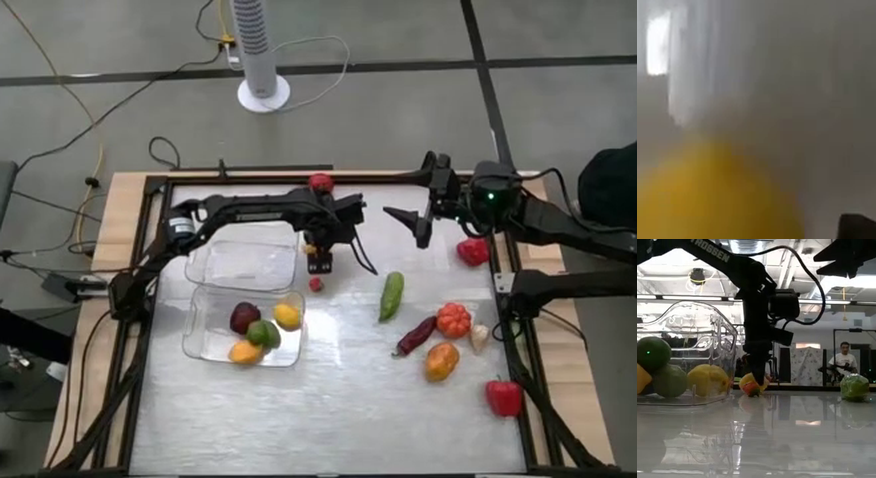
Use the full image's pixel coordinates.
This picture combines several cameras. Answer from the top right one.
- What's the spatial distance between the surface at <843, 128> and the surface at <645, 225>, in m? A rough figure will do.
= 0.05
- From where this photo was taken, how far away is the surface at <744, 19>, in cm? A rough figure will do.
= 12
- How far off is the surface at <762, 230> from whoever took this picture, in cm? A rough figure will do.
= 10
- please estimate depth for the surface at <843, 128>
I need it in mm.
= 125
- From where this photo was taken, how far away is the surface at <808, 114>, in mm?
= 124
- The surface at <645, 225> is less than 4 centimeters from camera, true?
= no
